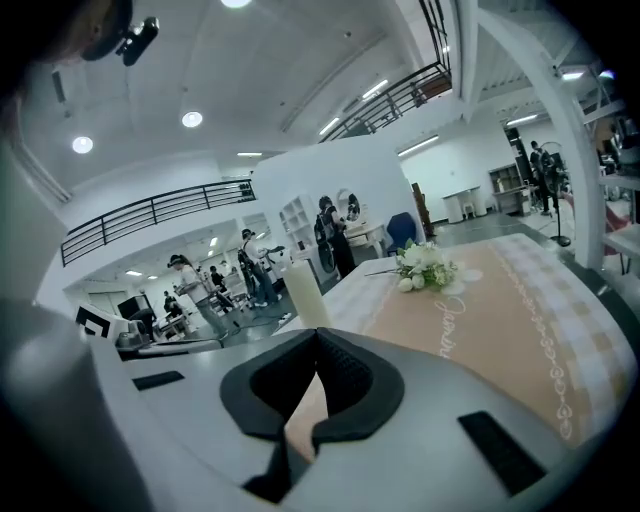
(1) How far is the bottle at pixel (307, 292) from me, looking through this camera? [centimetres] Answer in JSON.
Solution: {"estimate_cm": 29}
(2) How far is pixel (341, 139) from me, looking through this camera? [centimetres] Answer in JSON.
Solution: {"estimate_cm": 226}
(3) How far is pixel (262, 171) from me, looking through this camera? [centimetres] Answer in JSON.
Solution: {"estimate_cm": 383}
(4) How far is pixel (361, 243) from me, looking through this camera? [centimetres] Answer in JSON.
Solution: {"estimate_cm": 217}
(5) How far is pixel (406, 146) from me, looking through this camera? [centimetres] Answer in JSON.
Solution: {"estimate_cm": 331}
